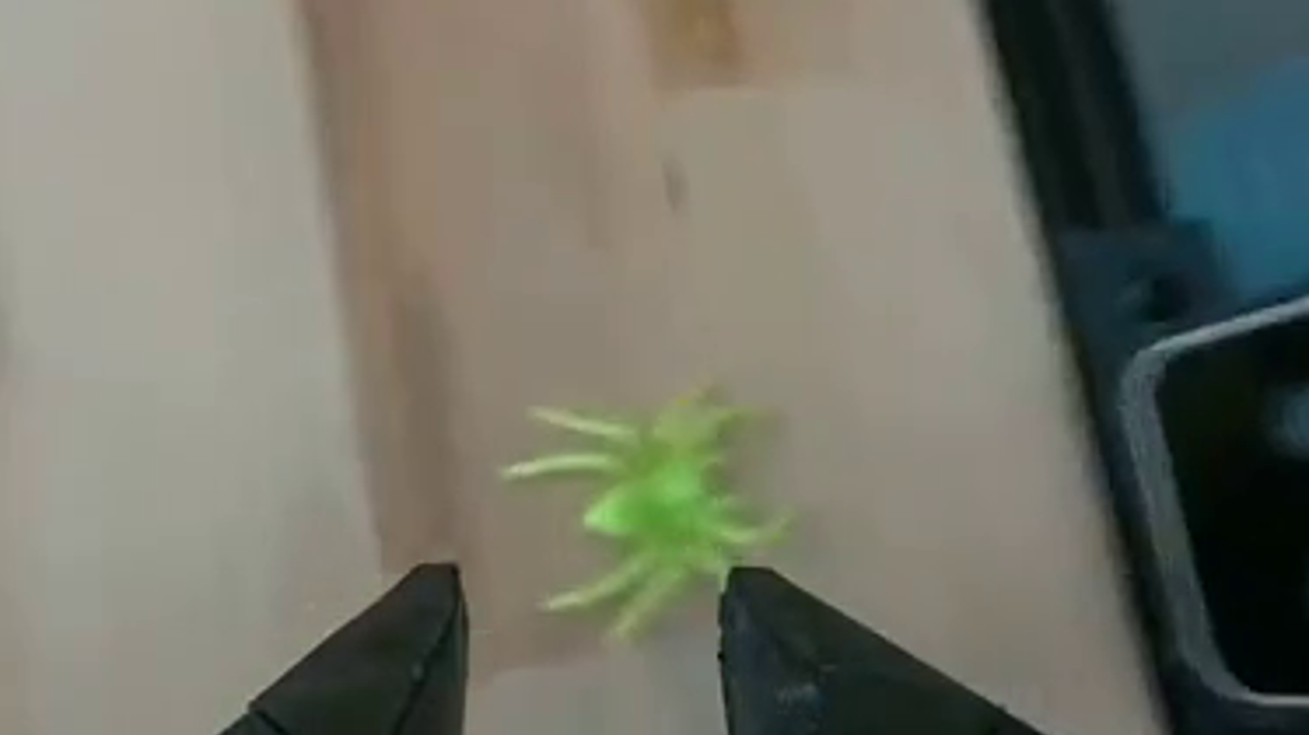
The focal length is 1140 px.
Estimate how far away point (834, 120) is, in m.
0.153
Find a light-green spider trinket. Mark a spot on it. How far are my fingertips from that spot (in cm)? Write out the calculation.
Where the fingertips would meet: at (606, 627), depth ≈ 11.0 cm
Light-green spider trinket: at (652, 505), depth ≈ 13.5 cm
Ahead = object depth - fingertip depth = 13.5 - 11.0 = 2.5 cm
Right of the fingertips ≈ 0.8 cm
Down from the fingertips ≈ -1.0 cm
Distance = √(ahead² + right² + down²) = √(2.5² + 0.8² + (-1.0)²) = 2.8 cm
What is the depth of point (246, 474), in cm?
13.0
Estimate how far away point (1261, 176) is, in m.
0.163
